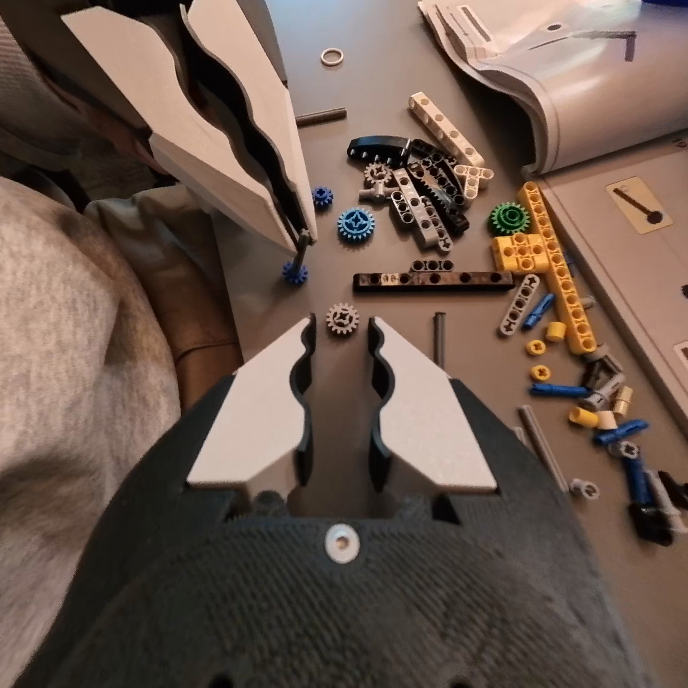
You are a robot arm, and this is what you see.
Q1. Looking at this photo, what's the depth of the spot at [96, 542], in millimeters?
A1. 53 millimeters.

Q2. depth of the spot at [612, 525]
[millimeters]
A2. About 128 millimeters from the camera.

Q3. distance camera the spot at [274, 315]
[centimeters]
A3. Looks like 16.0 centimeters.

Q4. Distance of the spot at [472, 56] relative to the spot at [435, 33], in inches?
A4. Looks like 1.5 inches.

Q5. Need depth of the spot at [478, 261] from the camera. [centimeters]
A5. It's roughly 16.6 centimeters from the lens.

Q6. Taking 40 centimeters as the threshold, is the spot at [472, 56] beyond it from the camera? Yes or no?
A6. No

